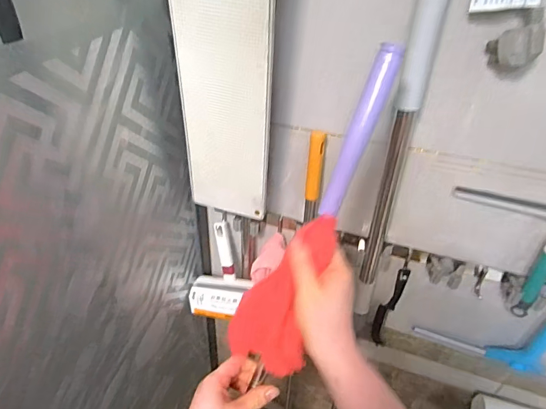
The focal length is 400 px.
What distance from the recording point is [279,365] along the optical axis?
1.392 feet

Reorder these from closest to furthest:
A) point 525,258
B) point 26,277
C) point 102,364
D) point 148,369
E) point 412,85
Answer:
point 26,277, point 412,85, point 102,364, point 525,258, point 148,369

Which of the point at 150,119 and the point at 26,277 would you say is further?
the point at 150,119

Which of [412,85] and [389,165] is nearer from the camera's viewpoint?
[412,85]

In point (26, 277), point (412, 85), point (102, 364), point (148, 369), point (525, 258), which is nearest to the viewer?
point (26, 277)

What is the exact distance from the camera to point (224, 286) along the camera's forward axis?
30.63 inches

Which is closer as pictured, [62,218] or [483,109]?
[62,218]

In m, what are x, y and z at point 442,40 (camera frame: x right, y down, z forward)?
(0.193, -0.188, 0.475)

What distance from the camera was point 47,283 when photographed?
15.62 inches

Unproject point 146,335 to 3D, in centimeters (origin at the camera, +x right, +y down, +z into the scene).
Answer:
(-21.7, 22.3, 65.9)

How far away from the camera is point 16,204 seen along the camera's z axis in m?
0.338

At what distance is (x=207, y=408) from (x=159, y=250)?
27.0 cm

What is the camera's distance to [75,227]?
41.8 centimetres

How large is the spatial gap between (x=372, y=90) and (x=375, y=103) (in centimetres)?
1.2

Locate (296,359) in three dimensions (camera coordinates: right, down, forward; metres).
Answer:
(0.023, 0.163, 0.419)

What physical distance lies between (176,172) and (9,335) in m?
0.319

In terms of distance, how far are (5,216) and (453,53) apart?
503mm

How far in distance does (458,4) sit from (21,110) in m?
0.452

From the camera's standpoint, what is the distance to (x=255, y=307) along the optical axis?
43.9 cm

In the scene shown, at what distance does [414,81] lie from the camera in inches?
18.43

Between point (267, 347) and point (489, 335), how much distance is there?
496 millimetres

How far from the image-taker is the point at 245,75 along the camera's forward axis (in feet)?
1.508

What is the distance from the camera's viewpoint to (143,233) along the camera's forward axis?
56.7 cm
